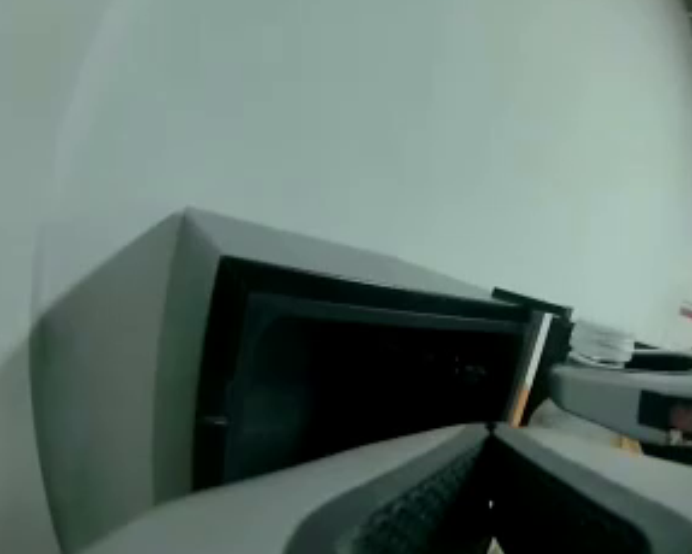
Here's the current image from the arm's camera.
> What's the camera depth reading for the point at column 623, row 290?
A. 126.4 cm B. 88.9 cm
A
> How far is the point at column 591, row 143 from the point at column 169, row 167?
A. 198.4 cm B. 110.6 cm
B
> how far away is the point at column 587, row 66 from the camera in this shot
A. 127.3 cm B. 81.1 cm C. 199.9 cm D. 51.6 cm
B
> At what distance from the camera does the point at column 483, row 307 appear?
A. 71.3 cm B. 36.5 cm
B
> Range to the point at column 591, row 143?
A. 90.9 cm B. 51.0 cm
A
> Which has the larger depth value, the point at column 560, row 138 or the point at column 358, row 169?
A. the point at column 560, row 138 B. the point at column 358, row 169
A
